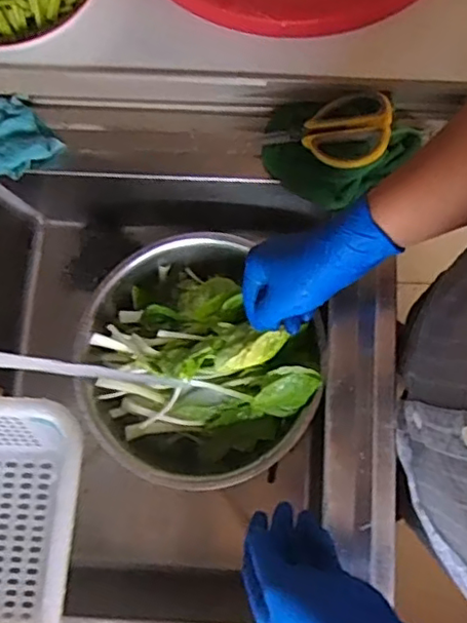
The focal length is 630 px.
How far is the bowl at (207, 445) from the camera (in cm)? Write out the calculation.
Edge pixels: (199, 233), (201, 491)
Actual size ≈ 30.6 cm
Apparent size = sqrt((201 - 199)^2 + (491 - 233)^2) = 258 px
Depth = focal length * actual size / apparent size = 630 * 30.6 / 258 = 74.7 cm
